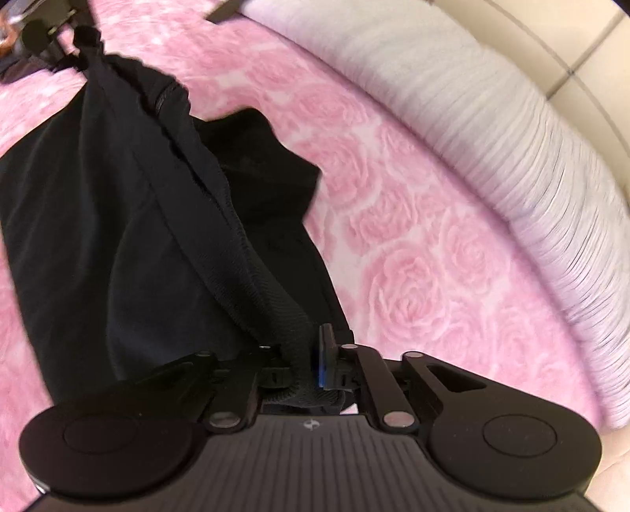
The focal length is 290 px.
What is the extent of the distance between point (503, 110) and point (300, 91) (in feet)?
1.083

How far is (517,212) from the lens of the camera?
36.0 cm

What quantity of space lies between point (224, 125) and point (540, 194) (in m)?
0.454

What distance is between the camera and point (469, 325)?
0.334 m

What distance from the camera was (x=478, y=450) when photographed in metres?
0.042

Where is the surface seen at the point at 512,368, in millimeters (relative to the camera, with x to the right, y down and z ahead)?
(290, 146, 325)

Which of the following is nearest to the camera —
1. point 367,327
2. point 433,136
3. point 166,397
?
point 166,397

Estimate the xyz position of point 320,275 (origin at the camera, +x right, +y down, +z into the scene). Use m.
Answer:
(0.011, 0.010, 0.289)

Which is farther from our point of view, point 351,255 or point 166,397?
point 351,255

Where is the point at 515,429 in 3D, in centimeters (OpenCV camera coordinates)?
(4.5, 3.6, 4.5)

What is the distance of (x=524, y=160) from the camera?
1.090ft

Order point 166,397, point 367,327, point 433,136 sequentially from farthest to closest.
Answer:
point 433,136 → point 367,327 → point 166,397

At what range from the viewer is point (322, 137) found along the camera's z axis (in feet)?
1.259

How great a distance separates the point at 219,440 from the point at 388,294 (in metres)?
0.293

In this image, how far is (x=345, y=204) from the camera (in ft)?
1.156

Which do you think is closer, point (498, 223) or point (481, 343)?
point (481, 343)

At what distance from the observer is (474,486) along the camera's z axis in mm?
34

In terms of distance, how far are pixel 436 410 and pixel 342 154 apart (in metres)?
0.369

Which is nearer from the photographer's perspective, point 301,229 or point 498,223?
point 301,229

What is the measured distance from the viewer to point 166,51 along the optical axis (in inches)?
15.28

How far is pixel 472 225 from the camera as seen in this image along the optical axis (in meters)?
0.395

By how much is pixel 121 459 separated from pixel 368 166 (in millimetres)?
404

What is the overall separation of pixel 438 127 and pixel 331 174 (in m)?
0.192
